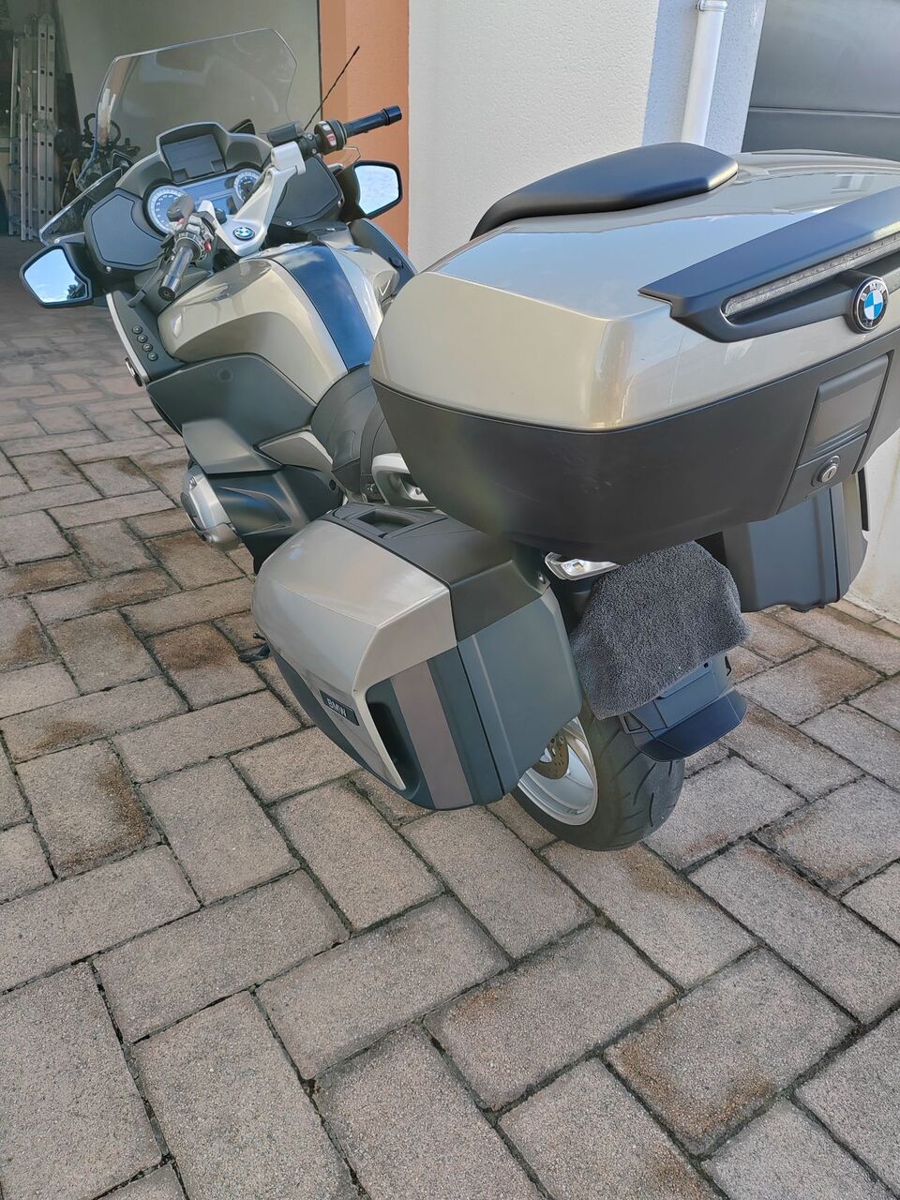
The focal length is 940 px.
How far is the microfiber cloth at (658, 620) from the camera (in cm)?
133.9
